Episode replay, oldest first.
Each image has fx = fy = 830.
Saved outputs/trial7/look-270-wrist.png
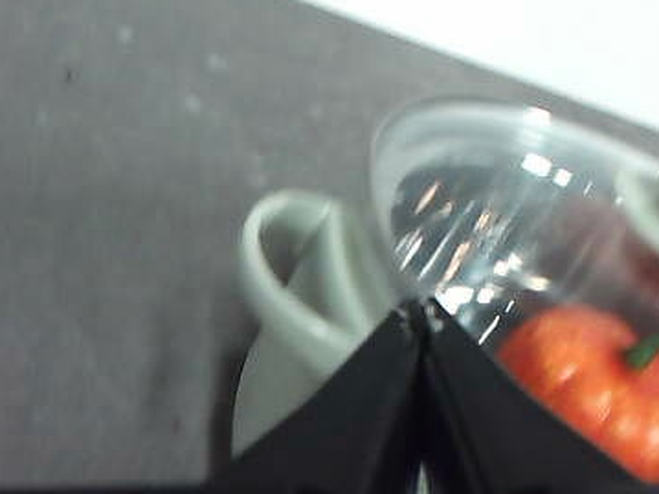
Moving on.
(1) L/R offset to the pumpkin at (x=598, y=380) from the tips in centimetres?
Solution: right: 6.7
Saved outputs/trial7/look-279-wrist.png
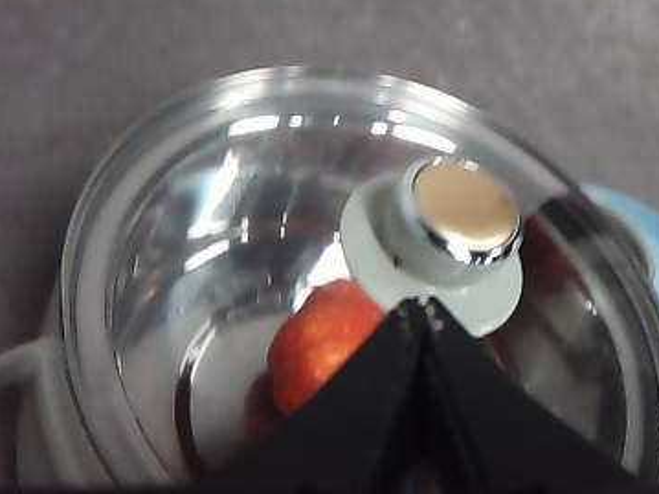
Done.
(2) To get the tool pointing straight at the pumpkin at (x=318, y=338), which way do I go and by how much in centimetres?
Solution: left: 4.1, down: 11.5
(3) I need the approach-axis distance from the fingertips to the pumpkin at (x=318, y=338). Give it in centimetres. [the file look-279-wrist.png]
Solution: 17.4
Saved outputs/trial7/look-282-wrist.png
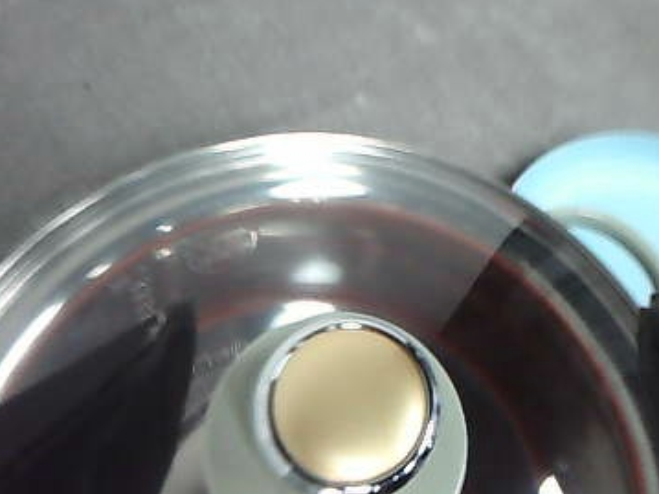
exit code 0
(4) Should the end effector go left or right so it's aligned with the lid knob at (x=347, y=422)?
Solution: left
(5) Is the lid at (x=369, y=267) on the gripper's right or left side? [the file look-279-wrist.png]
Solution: left
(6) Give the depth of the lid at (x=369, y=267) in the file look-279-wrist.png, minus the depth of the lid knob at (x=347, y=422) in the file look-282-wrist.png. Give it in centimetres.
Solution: 7.3
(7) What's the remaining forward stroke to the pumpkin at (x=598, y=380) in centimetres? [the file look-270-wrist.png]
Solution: 14.9
